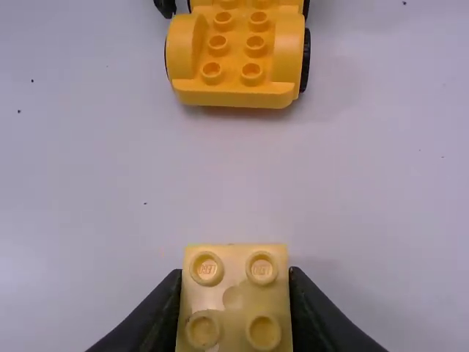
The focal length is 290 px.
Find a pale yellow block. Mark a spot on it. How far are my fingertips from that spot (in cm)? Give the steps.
Where the fingertips would meet: pixel (237, 284), depth: about 9.5 cm
Pale yellow block: pixel (235, 296), depth: about 8.2 cm
Forward = object depth - fingertip depth = 8.2 - 9.5 = -1.3 cm
Right of the fingertips: about -0.1 cm
Down from the fingertips: about -0.1 cm
Distance = sqrt(forward^2 + right^2 + down^2) = sqrt((-1.3)^2 + (-0.1)^2 + (-0.1)^2) = 1.3 cm
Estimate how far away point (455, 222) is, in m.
0.105
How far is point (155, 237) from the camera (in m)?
0.112
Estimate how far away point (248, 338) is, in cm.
7.6
